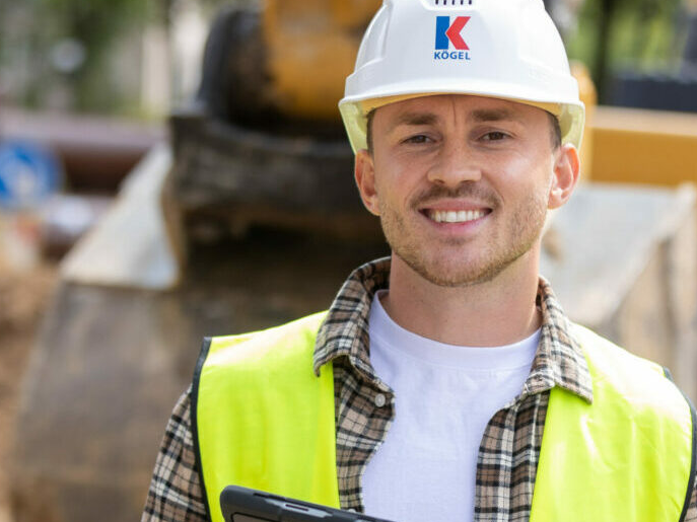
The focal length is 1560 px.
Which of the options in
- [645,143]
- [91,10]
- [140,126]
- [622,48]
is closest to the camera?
[645,143]

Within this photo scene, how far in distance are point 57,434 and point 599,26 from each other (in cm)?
1840

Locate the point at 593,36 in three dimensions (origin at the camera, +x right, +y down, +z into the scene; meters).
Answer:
(4.67, -4.29, 29.73)

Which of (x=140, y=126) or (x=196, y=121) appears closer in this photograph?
(x=196, y=121)

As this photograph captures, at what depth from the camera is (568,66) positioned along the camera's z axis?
2032mm

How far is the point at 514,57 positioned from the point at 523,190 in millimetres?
165

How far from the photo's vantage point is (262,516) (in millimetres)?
1677

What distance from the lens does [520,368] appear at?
6.21 ft

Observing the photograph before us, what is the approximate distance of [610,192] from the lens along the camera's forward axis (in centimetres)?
447

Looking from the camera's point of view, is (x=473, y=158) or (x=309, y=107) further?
(x=309, y=107)

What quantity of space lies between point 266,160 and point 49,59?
24.7 metres

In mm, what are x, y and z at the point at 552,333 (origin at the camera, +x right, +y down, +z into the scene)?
(250, 89, 1905)

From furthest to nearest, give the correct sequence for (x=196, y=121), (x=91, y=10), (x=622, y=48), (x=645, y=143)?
(x=622, y=48) → (x=91, y=10) → (x=645, y=143) → (x=196, y=121)

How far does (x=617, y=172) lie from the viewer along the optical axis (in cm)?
677

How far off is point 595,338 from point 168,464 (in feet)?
1.87

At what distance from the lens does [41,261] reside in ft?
38.1

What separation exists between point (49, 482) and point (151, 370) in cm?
39

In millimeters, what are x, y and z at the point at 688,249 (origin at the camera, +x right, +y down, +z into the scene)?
(965, -32, 4403)

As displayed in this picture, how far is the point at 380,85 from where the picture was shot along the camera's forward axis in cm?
191

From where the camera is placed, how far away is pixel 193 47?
4049 centimetres

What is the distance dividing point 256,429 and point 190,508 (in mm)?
126

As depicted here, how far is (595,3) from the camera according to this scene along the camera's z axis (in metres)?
22.6

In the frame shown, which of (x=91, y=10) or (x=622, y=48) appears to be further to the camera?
(x=622, y=48)
